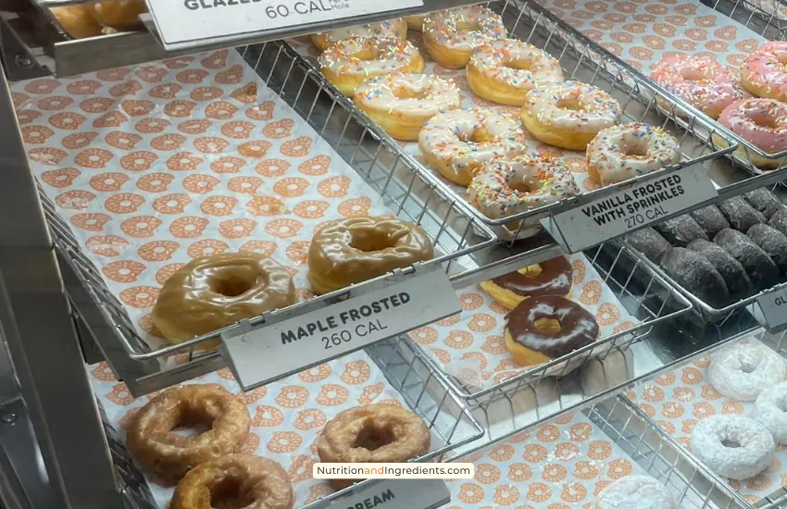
### How long is the glazed donut at x=219, y=293, as best you can tell?
a. 399 mm b. 792 mm c. 101 mm d. 201 mm
c

### Estimate the distance from the camera to the glazed donut at x=219, y=293.
a. 991 mm b. 468 mm
a

### Would the powdered sugar donut at x=732, y=445 make it through a 60 mm-wide passage?
a. Yes b. No
b

### Can you tell how far the chocolate glazed donut at x=547, y=336 is from the camera?
a. 1185 mm b. 702 mm
a

### which one is more distant the powdered sugar donut at x=732, y=445 or the white label card at x=338, y=328
a. the powdered sugar donut b. the white label card
a

### What's the physical length of the chocolate glazed donut at x=547, y=336?
a. 161 mm b. 78 mm
b

### How much does the white label card at x=338, y=328 measure along its longest side?
a. 157 mm b. 34 mm c. 335 mm d. 73 mm
a

